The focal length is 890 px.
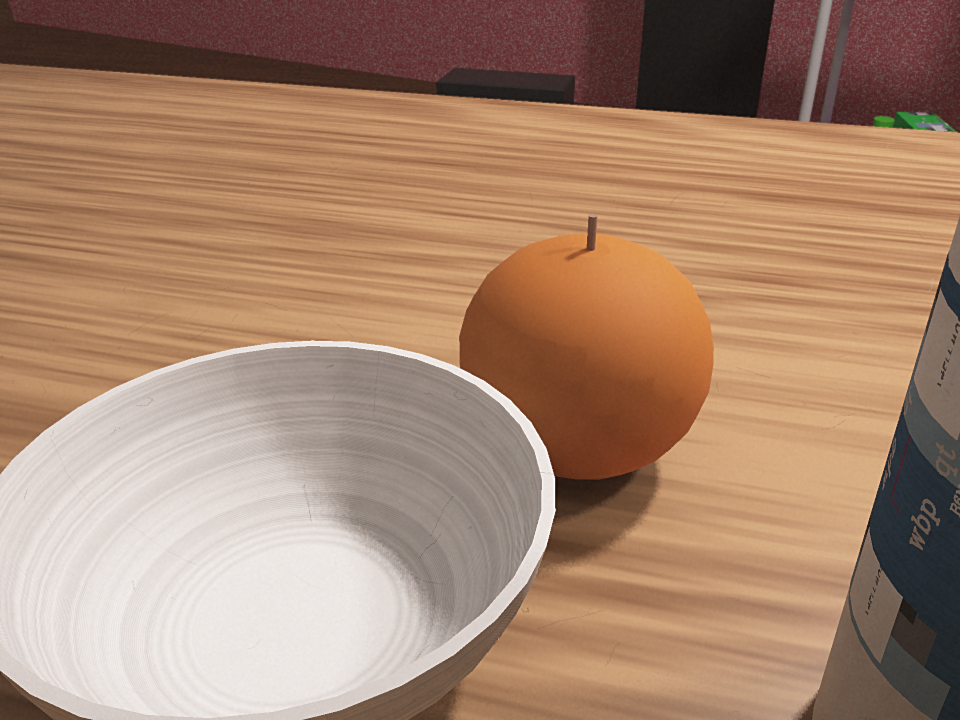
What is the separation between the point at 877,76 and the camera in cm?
264.4

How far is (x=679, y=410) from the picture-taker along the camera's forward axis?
9.65 inches

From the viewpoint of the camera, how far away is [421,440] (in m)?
0.251

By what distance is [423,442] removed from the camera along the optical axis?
0.822ft

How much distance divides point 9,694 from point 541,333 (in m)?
0.156

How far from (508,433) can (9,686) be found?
134 millimetres

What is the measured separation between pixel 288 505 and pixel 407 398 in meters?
0.046

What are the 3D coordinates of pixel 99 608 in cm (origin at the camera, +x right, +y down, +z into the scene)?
(-9.2, 6.0, 21.4)

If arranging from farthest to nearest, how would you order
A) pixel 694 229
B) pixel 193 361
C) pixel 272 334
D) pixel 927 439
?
pixel 694 229 → pixel 272 334 → pixel 193 361 → pixel 927 439

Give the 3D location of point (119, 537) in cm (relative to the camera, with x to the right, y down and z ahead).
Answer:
(-9.3, 4.6, 23.0)

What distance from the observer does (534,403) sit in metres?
0.240

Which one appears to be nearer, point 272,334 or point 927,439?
point 927,439

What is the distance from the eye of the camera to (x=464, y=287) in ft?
1.272

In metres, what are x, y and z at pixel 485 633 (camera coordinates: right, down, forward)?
(0.001, 0.052, 0.168)

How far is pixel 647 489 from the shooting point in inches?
10.69

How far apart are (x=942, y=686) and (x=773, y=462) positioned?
0.133m

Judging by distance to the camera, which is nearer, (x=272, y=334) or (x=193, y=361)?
(x=193, y=361)

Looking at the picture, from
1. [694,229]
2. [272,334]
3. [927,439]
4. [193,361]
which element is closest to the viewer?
[927,439]

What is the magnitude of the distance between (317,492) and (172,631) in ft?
0.180

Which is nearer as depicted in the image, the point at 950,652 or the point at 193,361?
the point at 950,652

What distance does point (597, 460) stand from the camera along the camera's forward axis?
0.247m

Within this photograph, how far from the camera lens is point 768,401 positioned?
0.312 metres

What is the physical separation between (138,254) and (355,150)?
0.172 meters
